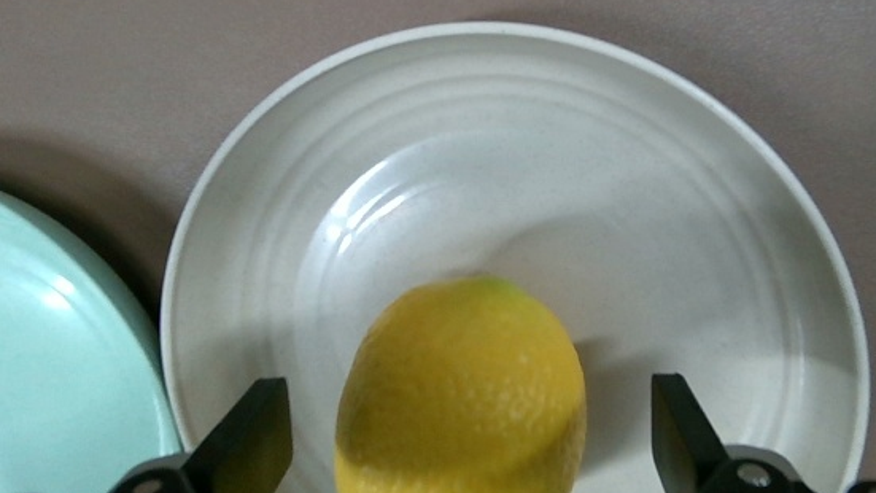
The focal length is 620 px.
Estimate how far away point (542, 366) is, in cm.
14.2
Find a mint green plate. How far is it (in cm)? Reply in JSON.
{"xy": [64, 366], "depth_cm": 21.9}
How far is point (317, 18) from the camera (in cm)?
18.9
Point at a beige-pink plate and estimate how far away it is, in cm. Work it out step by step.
Pixel: (636, 190)
Edges: (166, 280), (851, 280)
Span in pixels = 851 − 166 = 685 px
Real span ≈ 18.9 cm
Distance from the camera = focal length × real span ÷ span in pixels = 620 × 18.9 ÷ 685 = 17.1 cm
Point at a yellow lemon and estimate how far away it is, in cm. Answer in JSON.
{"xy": [463, 414], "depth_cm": 13.1}
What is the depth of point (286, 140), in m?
0.179
